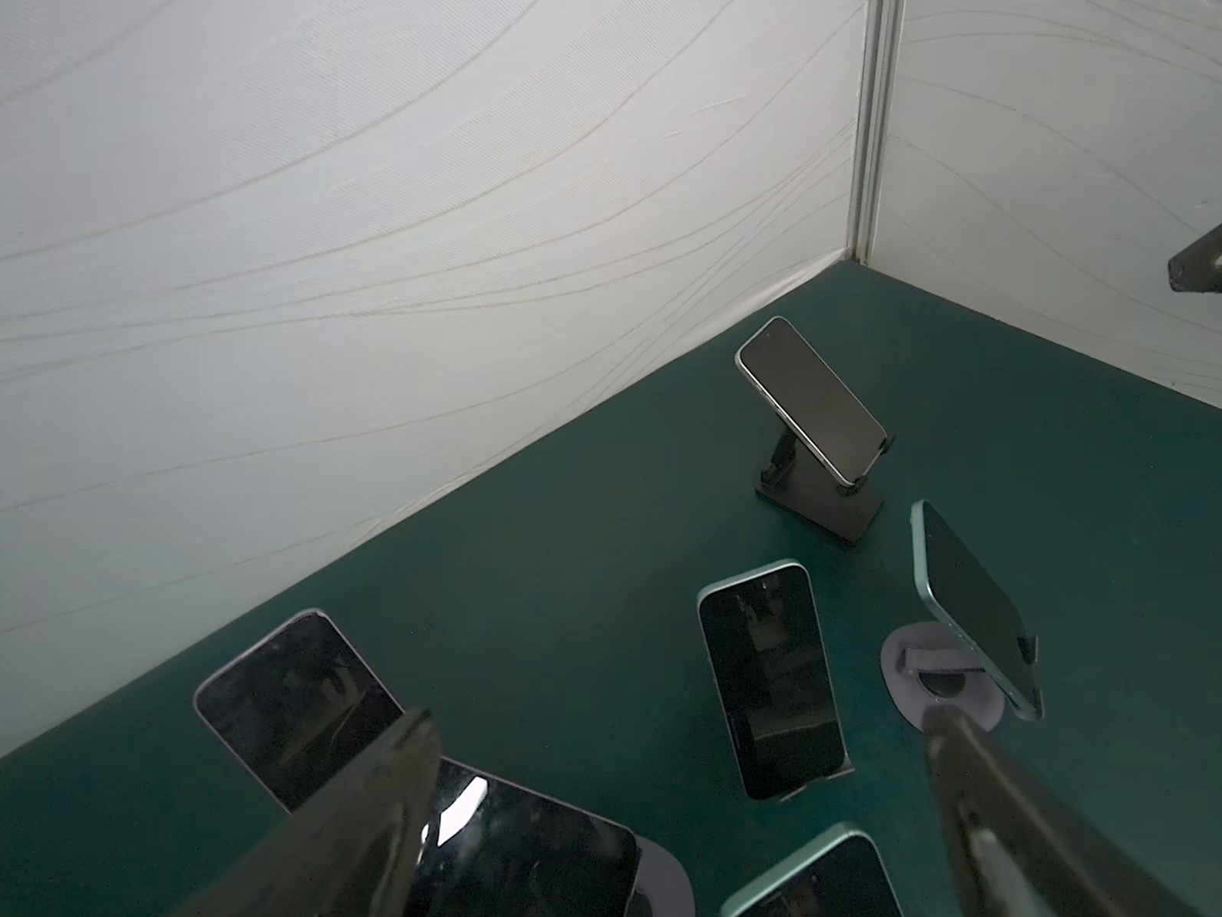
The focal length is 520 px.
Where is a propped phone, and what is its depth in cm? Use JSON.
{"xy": [759, 611], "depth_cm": 31.3}
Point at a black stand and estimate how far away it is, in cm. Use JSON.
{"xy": [794, 483], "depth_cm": 53.7}
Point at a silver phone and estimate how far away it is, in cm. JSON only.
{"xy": [779, 361], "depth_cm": 45.4}
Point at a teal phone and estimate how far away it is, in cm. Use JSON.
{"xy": [825, 884], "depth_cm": 20.4}
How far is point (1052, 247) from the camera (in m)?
0.643
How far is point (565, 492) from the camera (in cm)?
58.4
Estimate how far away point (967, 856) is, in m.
0.083
